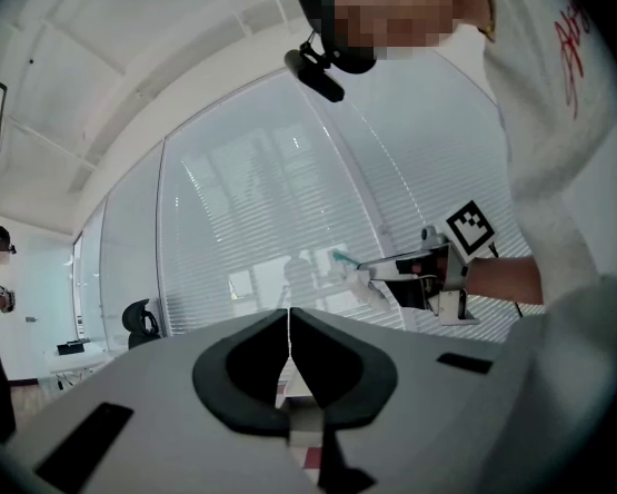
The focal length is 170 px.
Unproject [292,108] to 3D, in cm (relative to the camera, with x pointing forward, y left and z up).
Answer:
(70.5, 6.5, 72.1)

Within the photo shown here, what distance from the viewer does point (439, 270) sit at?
0.199 m

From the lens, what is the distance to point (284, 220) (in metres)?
0.637

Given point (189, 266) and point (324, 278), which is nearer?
point (324, 278)

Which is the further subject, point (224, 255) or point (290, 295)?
point (224, 255)

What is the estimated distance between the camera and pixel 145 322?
1.932 feet

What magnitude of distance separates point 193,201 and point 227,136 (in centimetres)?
42.3

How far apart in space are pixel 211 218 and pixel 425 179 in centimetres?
93.1

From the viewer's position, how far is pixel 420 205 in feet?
1.809

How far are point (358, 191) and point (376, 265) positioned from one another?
43.5cm

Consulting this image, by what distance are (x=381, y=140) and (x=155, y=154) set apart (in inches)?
62.69

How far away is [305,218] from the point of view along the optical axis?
2.045 feet

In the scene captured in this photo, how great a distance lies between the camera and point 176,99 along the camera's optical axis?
0.973 meters

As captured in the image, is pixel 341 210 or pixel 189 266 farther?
pixel 189 266

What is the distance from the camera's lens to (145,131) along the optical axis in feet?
3.324

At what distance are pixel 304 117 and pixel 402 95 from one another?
1.771 ft

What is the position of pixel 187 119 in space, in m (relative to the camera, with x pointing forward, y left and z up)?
(0.862, 0.904, 0.962)

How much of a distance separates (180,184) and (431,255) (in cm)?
114.3

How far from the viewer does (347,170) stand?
61.3cm

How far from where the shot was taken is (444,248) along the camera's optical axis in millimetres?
191

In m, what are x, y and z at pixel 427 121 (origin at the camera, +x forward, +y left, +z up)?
(0.577, -0.571, 0.557)
